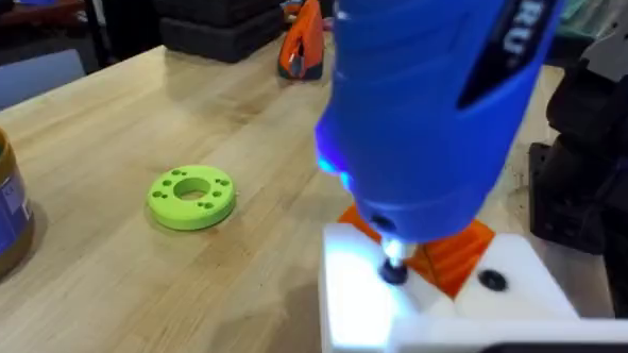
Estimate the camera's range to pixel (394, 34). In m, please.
0.079m.

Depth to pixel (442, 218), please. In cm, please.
10.1cm.

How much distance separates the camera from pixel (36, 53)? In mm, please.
1414mm.

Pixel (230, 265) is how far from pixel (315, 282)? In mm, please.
79mm.

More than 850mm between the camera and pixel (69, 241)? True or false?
False.

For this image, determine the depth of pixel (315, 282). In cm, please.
34.3cm.

